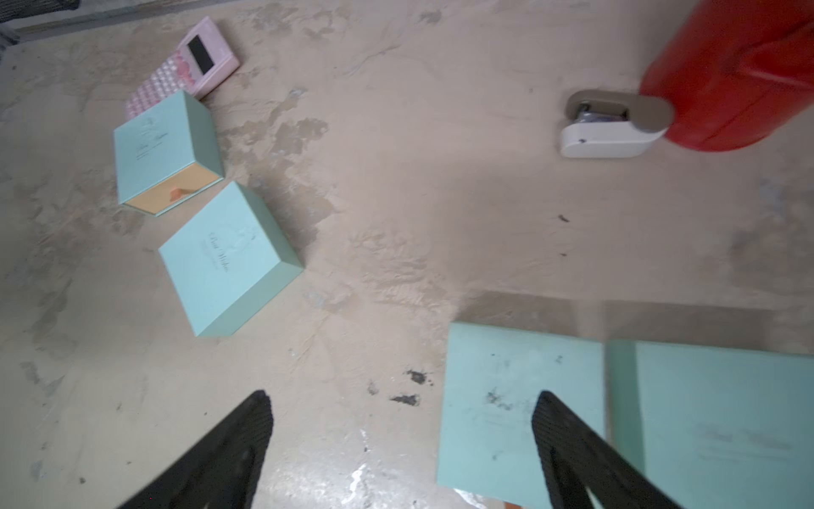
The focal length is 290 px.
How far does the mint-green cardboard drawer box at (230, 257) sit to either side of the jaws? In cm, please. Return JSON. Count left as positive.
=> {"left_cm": 15.0}
